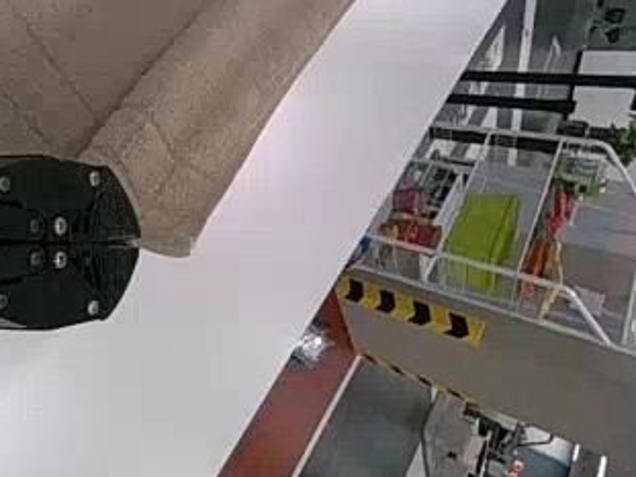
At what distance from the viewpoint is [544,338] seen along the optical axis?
2.06 metres

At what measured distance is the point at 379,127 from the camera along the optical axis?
23.18 inches

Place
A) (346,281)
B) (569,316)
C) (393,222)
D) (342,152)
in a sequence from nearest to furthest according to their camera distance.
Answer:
(342,152) → (393,222) → (569,316) → (346,281)

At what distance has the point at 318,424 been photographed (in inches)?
112.53

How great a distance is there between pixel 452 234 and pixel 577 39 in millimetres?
10652

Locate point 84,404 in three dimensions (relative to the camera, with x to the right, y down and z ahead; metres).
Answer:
(-0.162, 0.115, 0.294)

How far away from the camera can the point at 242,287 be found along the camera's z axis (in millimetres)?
418

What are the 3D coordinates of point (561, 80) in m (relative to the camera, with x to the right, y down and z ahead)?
(1.100, -0.716, 2.085)

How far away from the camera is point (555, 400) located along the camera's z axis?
221.9cm

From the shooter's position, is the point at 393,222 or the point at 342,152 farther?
the point at 393,222

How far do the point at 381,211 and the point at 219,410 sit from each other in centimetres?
156.8

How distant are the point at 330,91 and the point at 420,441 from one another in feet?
20.67

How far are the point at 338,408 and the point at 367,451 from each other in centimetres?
112.1

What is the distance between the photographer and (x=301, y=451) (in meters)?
2.75

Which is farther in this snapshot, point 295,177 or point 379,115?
point 379,115

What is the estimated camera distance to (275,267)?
0.46 meters

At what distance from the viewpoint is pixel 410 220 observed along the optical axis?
1.88 m

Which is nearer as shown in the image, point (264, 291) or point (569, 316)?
point (264, 291)

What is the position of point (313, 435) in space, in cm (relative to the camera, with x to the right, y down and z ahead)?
(-3.2, 126.8, 285.9)

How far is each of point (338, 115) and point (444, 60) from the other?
0.34 meters

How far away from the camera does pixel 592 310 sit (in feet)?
6.85

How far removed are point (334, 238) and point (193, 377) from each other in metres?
0.25

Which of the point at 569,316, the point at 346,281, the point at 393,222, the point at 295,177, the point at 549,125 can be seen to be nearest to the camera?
the point at 295,177
